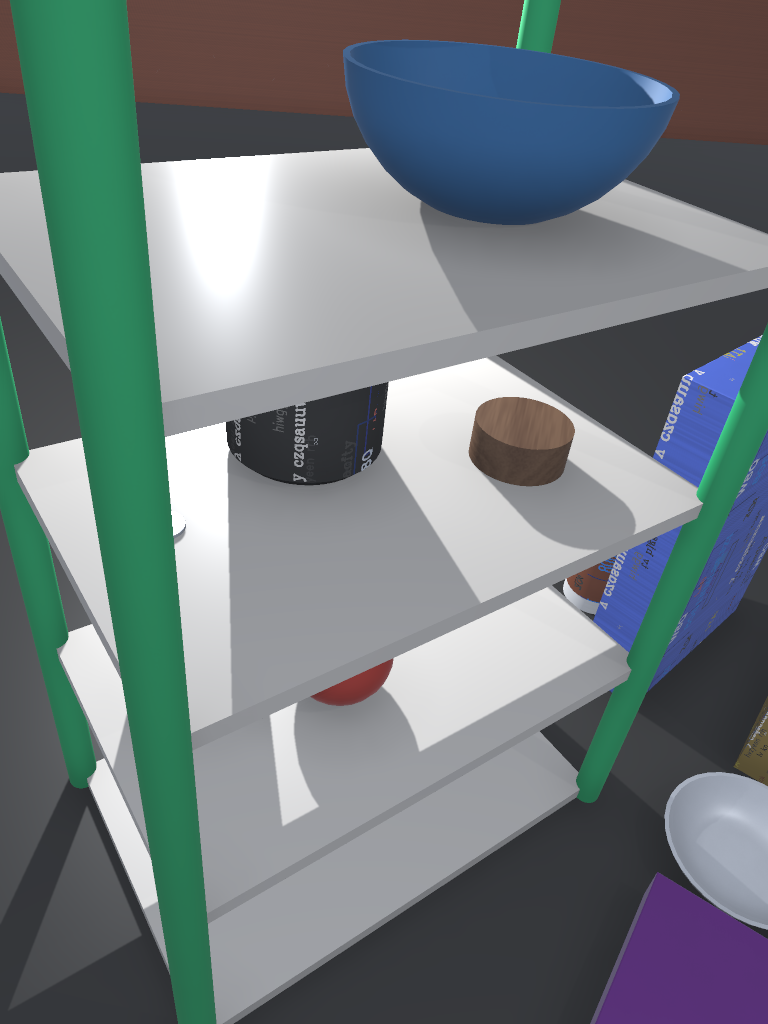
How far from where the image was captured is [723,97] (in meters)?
2.510

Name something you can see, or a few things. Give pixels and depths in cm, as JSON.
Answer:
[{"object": "cylinder", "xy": [520, 441], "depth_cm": 41.5}]

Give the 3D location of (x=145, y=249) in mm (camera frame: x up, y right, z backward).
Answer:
(56, -51, -168)

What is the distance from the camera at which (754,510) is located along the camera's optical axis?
0.616 meters

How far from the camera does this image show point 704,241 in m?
0.348

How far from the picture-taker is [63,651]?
0.478 m

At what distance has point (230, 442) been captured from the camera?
41.0 cm

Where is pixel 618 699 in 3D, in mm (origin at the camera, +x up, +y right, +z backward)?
(-126, 157, -529)

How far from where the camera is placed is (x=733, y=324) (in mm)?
1369

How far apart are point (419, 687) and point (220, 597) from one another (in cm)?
18.6

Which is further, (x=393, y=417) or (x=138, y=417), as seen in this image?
(x=393, y=417)

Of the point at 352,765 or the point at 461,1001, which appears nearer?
the point at 352,765

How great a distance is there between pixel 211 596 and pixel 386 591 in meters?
0.076

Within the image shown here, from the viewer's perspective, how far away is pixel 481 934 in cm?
51.2

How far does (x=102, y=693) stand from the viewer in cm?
45.6

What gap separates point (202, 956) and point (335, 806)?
9.2cm

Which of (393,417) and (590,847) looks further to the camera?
(590,847)

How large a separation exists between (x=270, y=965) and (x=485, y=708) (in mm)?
202
